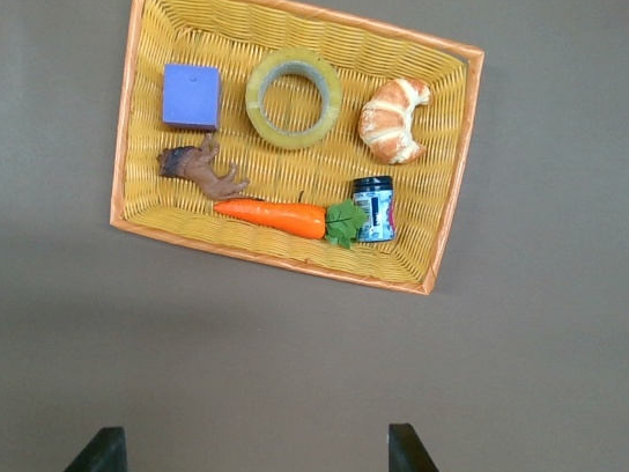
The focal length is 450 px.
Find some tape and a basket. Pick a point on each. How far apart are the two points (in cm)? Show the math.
Tape: at (300, 61), depth ≈ 50.7 cm
Basket: at (224, 29), depth ≈ 52.7 cm
Offset in the image plane ≈ 10.1 cm
Depth offset = 52.7 − 50.7 = 2.0 cm
Distance = √(offset in the image plane² + depth offset²) = √(10.1² + 2.0²) = 10.3 cm
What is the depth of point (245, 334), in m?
0.604
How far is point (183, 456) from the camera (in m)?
0.630
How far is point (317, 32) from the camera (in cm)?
50.6
